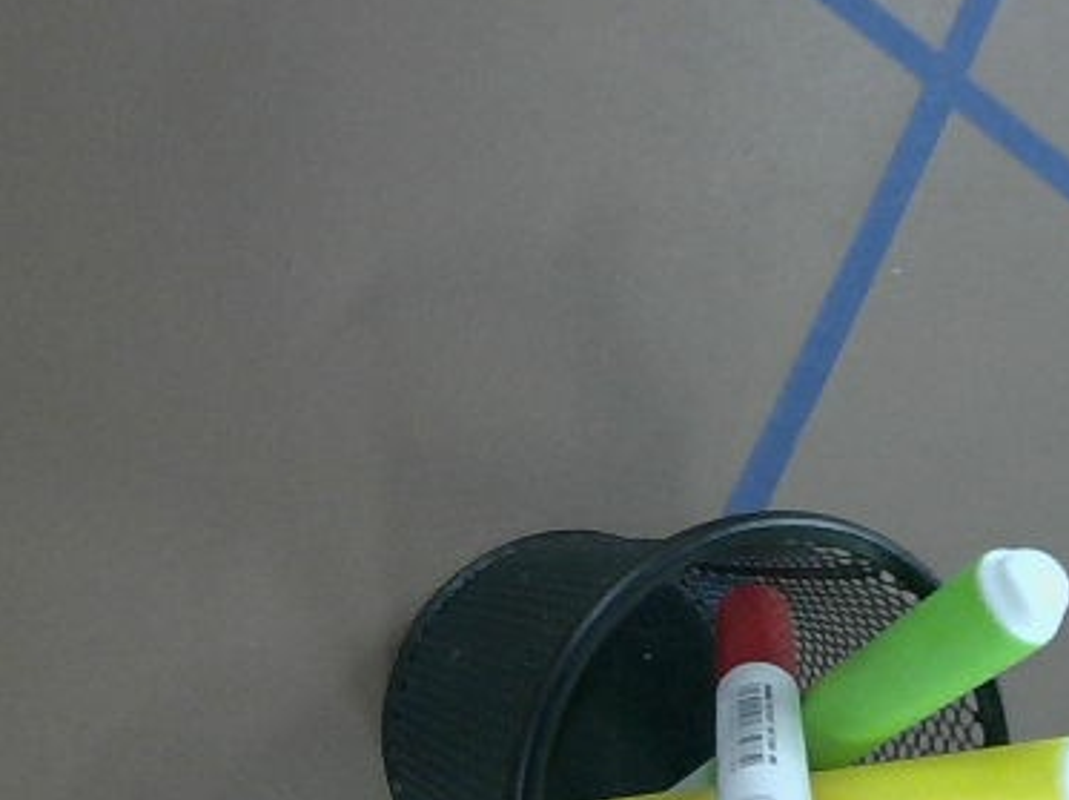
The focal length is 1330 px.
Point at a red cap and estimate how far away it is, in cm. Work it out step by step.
Position in the image: (752, 620)
Endpoints: (717, 632), (792, 632)
Apparent span = 792 - 717 = 75 px
Real span: about 1.2 cm
Depth = focal length * real span / apparent span = 1330 * 1.2 / 75 = 21.3 cm
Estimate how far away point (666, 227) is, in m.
0.298
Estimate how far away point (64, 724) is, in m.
0.244
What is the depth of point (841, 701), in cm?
19.6
